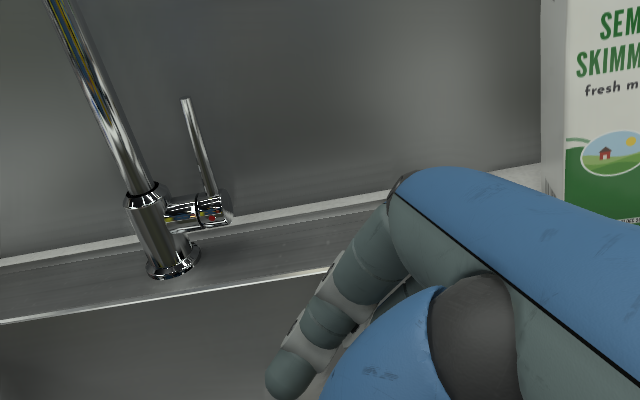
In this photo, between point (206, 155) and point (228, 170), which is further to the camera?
point (228, 170)

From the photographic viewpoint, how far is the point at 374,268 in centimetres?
22.1

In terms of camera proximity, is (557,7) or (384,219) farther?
(557,7)

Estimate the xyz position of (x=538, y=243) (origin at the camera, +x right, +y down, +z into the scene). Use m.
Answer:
(0.047, 0.009, 0.111)

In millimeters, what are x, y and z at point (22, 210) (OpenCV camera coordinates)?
(-321, 11, 559)

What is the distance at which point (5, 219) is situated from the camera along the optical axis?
56.5cm

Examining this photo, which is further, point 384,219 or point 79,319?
point 79,319

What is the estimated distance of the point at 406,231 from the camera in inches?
6.63

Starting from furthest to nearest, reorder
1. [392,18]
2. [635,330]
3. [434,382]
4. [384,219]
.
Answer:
[392,18], [384,219], [434,382], [635,330]

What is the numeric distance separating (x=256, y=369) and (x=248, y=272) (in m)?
0.103

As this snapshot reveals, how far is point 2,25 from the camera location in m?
0.461

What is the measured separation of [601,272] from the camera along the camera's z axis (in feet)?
0.306

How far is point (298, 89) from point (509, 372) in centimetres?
41.2

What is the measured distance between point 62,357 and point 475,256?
0.485 metres

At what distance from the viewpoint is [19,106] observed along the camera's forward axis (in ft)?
1.637

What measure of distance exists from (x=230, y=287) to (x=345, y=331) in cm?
21.5

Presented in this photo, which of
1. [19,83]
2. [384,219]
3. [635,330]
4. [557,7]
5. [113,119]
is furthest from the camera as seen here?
[19,83]

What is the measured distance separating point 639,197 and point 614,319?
35.5 cm

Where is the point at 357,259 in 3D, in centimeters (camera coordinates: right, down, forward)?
(1.6, 2.6, 22.7)

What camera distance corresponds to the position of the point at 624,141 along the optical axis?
36.3 centimetres

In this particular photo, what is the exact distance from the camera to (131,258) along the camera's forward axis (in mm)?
526

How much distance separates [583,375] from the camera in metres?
0.084

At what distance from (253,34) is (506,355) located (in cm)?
41.2
